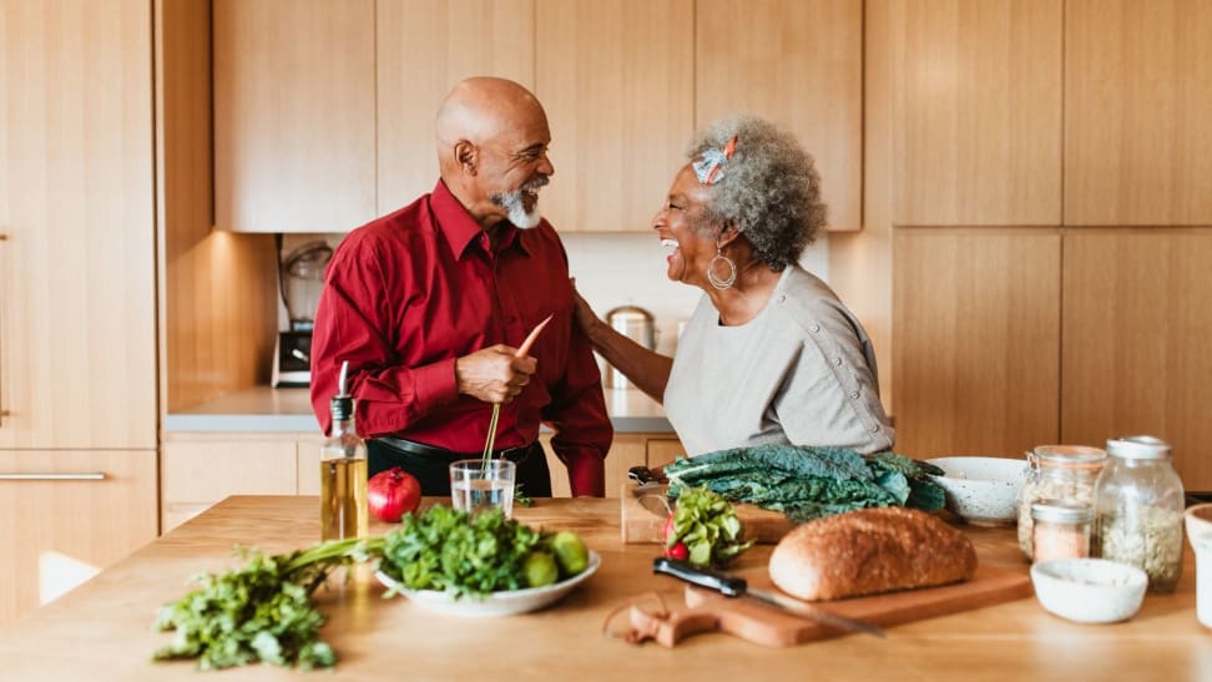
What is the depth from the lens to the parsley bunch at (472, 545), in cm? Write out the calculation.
Opposite edges: (391, 531), (543, 548)
Physical size parallel to the image plane ≈ 18.1 cm
Apparent size = √((543 − 391)² + (548 − 531)²) = 153 px
Focal length ≈ 1040 px
Depth = focal length × physical size ÷ apparent size = 1040 × 18.1 ÷ 153 = 123.0 cm
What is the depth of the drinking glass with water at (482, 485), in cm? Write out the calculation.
Opposite edges: (450, 488), (515, 488)
Physical size parallel to the image plane ≈ 9.4 cm
Apparent size = 515 − 450 = 65 px
Depth = focal length × physical size ÷ apparent size = 1040 × 9.4 ÷ 65 = 150.4 cm
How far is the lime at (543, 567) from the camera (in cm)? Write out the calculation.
Opposite edges: (539, 551), (539, 587)
Physical size parallel to the image plane ≈ 4.3 cm
Apparent size = 587 − 551 = 36 px
Depth = focal length × physical size ÷ apparent size = 1040 × 4.3 ÷ 36 = 124.2 cm
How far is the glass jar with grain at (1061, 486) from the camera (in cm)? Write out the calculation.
Opposite edges: (1050, 444), (1029, 559)
Physical size parallel to the image plane ≈ 15.9 cm
Apparent size = √((1050 − 1029)² + (559 − 444)²) = 117 px
Depth = focal length × physical size ÷ apparent size = 1040 × 15.9 ÷ 117 = 141.3 cm
